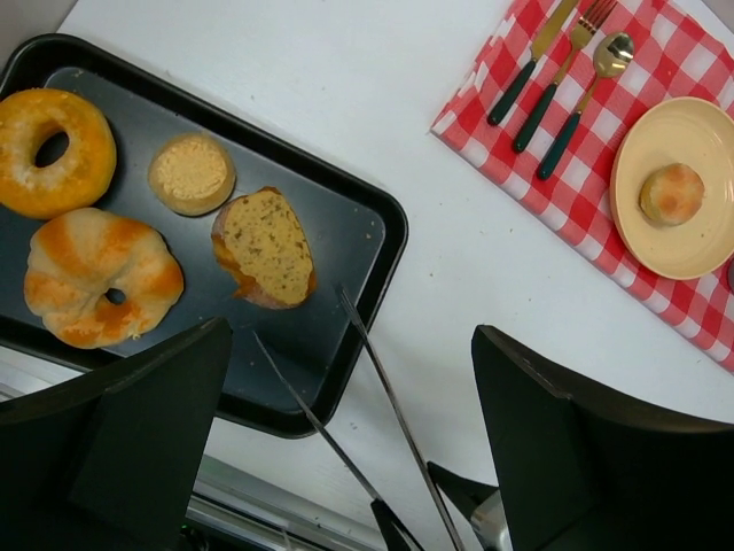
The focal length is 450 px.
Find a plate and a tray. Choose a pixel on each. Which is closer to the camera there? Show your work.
Plate: at (637, 234), depth: about 50.0 cm
Tray: at (343, 218), depth: about 42.5 cm
Depths: 42.5 < 50.0
Closer: tray
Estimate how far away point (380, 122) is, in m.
0.429
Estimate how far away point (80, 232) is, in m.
0.327
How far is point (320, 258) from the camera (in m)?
0.422
